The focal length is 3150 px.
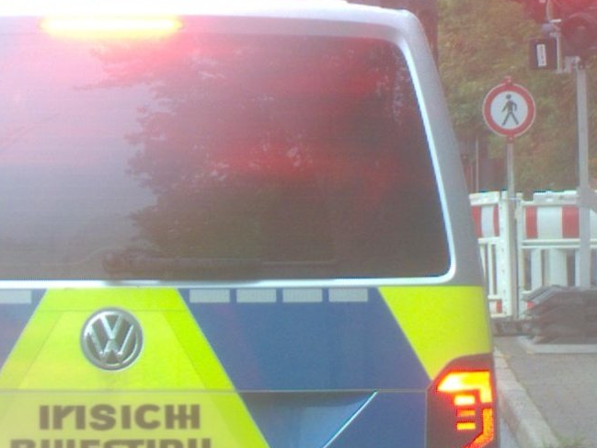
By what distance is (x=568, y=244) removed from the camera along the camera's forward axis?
2461cm

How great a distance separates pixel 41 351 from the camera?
698cm

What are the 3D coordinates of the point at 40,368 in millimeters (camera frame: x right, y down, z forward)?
(-571, 319, 6975)

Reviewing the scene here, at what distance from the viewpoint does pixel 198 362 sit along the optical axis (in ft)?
23.0

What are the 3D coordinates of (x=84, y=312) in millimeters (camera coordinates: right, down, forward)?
(-474, 194, 6974)

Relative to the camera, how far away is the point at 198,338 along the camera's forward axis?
699cm

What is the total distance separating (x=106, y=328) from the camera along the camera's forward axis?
6.97 metres

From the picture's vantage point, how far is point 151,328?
698 cm

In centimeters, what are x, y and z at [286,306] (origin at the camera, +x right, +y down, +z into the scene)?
(-3, 18, 700)

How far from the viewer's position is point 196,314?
276 inches

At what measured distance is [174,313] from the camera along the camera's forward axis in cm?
699

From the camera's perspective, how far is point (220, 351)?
23.0 feet
